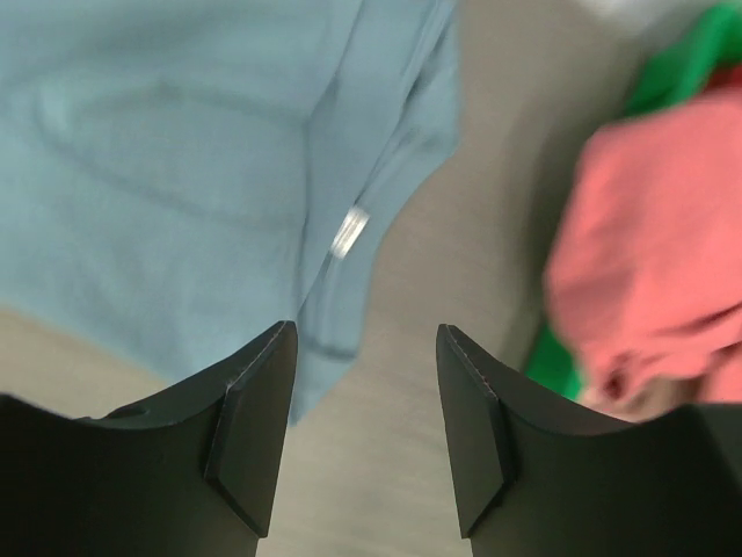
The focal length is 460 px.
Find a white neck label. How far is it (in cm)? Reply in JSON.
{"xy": [348, 229], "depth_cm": 28.9}
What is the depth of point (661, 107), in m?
0.286
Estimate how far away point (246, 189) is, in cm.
27.1
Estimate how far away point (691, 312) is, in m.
0.240
